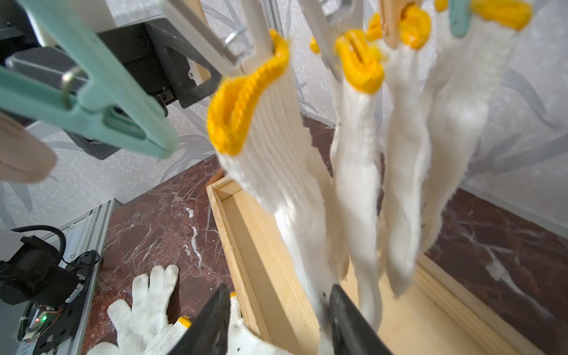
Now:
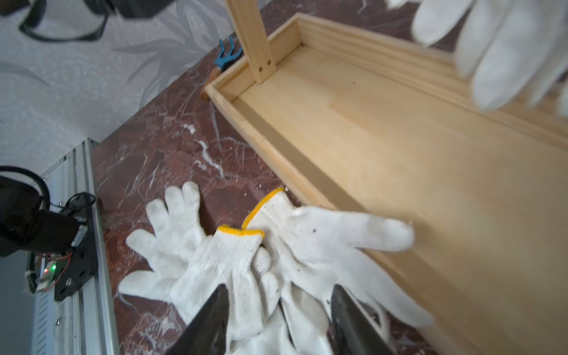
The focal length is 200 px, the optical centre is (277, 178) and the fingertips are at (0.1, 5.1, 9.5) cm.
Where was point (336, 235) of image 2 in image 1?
out of view
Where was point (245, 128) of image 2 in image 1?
[221, 235]
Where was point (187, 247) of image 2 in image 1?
[150, 331]
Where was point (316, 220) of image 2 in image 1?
[242, 339]
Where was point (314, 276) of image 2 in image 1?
out of view
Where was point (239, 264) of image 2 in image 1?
out of view
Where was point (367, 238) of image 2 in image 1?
out of view
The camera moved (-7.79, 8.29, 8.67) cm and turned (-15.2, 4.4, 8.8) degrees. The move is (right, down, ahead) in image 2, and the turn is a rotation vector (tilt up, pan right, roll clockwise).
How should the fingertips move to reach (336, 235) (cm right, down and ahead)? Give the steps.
Match in image 1: out of view, so can't triangulate
Depth by eye ≈ 18.0 cm
Right of the camera ≈ 5.3 cm
Down from the camera ≈ 4.8 cm
From the fingertips = (right, down, depth) - fingertips = (5.3, 4.8, 18.0) - (0.1, 5.1, 9.5) = (5.2, -0.3, 8.5) cm
Between the fingers? no
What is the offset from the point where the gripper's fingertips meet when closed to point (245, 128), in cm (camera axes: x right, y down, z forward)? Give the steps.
Match in image 1: (221, 235)
Lens distortion: small, but non-square pixels can throw off triangulation
Depth by eye ≈ 28.9 cm
Right of the camera ≈ -4.6 cm
Down from the camera ≈ -6.7 cm
From the fingertips = (right, down, depth) - fingertips = (-4.6, -6.7, 28.9) - (0.1, 5.1, 9.5) = (-4.7, -11.8, 19.4) cm
Between the fingers? no
